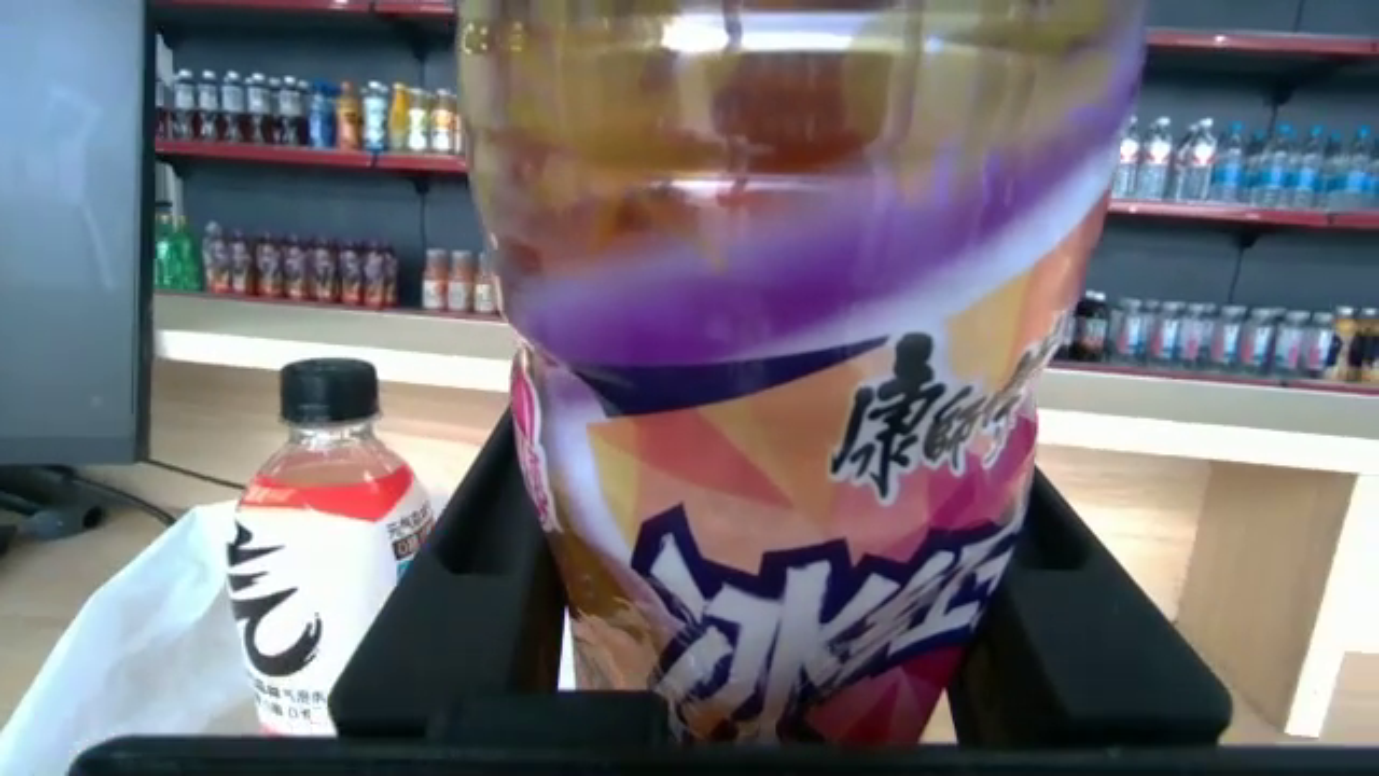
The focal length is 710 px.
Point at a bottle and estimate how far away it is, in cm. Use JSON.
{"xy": [1308, 175], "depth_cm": 149.3}
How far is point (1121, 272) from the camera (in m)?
1.685
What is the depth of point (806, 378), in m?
0.060
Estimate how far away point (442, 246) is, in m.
1.807
